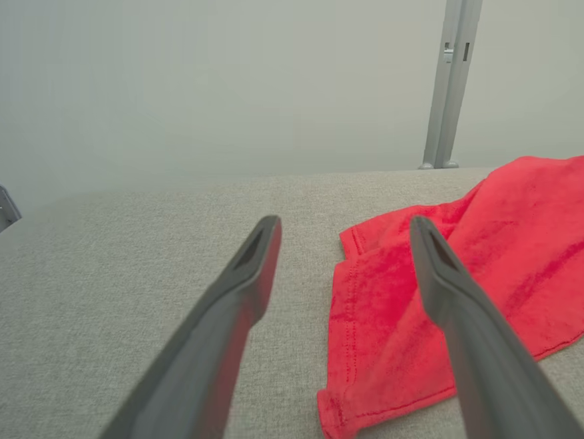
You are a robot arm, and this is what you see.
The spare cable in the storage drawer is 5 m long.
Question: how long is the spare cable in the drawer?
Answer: 5 m

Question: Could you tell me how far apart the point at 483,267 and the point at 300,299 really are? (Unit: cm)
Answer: about 14.1 cm

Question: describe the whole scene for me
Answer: A wrist camera looks past two grey gripper fingers at a flat, speckled grey surface. A rumpled red cloth lies on the right side and runs out of frame. Behind it is a plain pale backdrop with a metal upright near the top right.

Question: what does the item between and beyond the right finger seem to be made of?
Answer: It seems to be made of soft woven fabric with stitched hems.

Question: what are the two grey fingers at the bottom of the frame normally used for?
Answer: They're gripper fingers, normally used to grasp and hold objects.

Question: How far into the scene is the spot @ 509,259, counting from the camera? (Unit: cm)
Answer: about 23.6 cm

